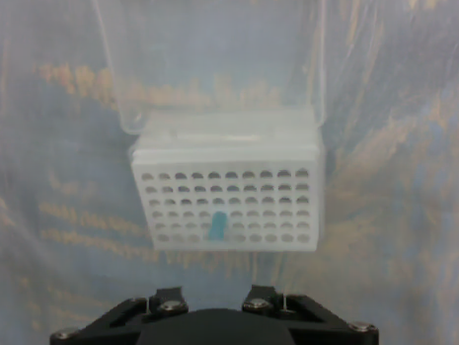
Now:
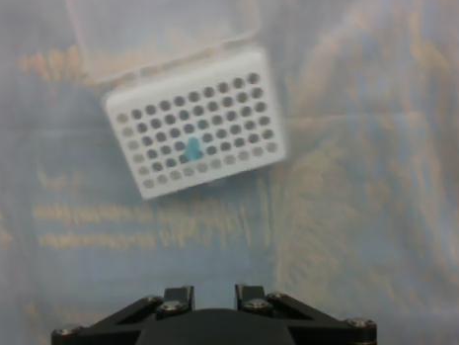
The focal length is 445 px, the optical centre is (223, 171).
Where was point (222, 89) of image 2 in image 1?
[264, 175]
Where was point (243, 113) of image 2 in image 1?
[281, 201]
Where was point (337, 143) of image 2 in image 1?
[372, 221]
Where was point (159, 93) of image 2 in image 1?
[193, 163]
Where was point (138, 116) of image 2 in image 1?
[165, 178]
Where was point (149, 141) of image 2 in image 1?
[172, 203]
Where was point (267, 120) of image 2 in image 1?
[305, 212]
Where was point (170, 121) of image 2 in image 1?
[199, 190]
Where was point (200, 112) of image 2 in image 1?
[235, 190]
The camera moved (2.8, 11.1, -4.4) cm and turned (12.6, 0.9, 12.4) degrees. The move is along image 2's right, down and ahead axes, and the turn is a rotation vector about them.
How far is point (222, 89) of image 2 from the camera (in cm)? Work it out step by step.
Same point in image 1: (264, 175)
Lens distortion: small
With the camera's turn undone = (264, 175) rotated by (-12.6, -0.9, -12.4) degrees = (269, 265)
Parallax in y = 265 − 89 = 176 px
Pixels from centre = 265 − 171 = 94 px
Depth = (focal length × move down − pixels from centre × move ahead) ÷ parallax = (445 × 11.1 − 94 × (-4.4)) ÷ 176 = (4939.5 − (-413.6)) ÷ 176 = 5353.1 ÷ 176 = 30.4 cm
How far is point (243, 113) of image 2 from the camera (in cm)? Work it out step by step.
Same point in image 1: (281, 201)
Lens distortion: small
With the camera's turn undone = (281, 201) rotated by (-12.6, -0.9, -12.4) degrees = (292, 288)
Parallax in y = 288 − 113 = 175 px
Pixels from centre = 288 − 171 = 117 px
Depth = (focal length × move down − pixels from centre × move ahead) ÷ parallax = (445 × 11.1 − 117 × (-4.4)) ÷ 175 = (4939.5 − (-514.8)) ÷ 175 = 5454.3 ÷ 175 = 31.2 cm
